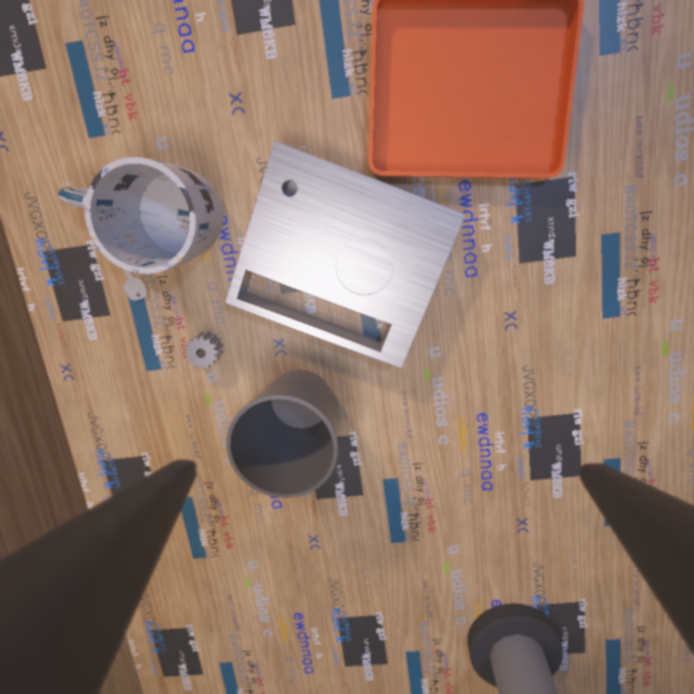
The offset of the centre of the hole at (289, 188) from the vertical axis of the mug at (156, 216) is 100 millimeters.
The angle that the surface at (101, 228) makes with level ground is 89 degrees.
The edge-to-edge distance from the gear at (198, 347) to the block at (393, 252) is 40 millimeters.
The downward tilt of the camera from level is 74 degrees.
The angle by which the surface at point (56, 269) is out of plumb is 90 degrees.
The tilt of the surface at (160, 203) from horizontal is 0 degrees.
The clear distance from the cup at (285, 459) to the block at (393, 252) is 37 millimeters.
